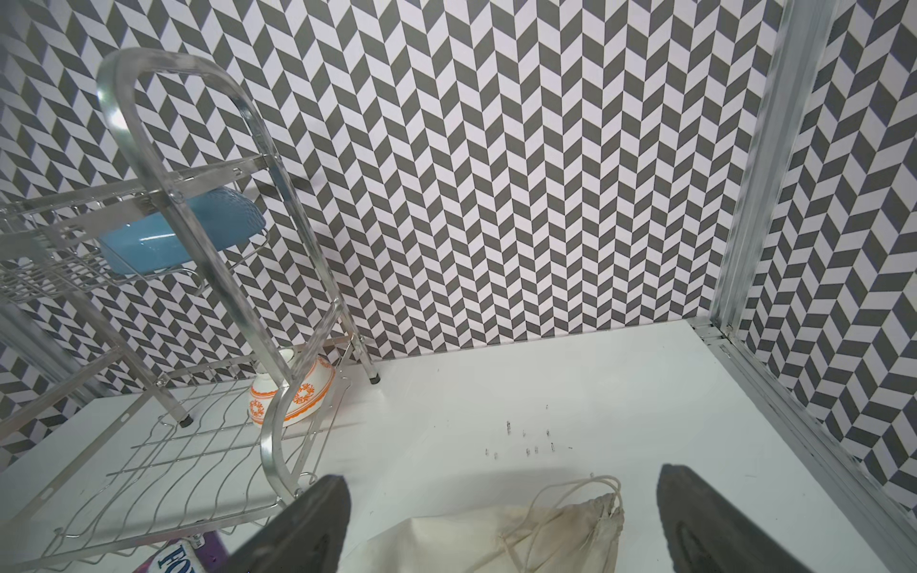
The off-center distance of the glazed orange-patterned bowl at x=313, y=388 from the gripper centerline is 23.9 centimetres to the left.
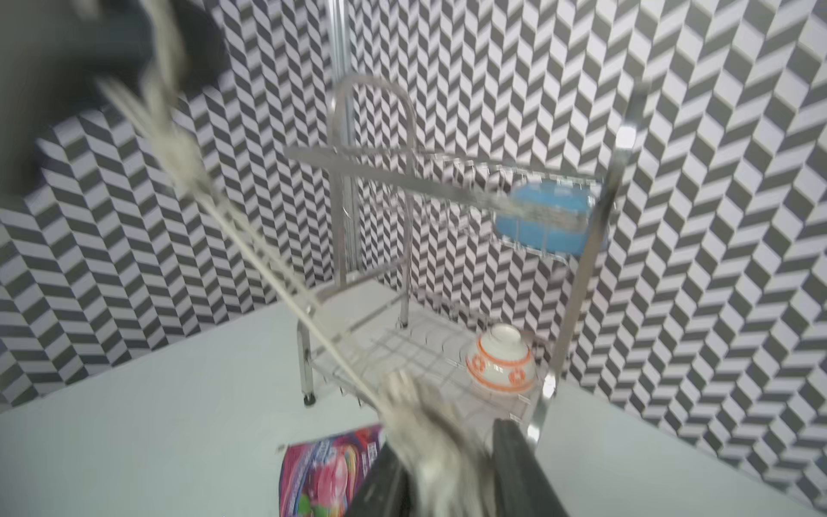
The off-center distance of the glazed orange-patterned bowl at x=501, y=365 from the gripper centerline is 9.8 centimetres to the right.
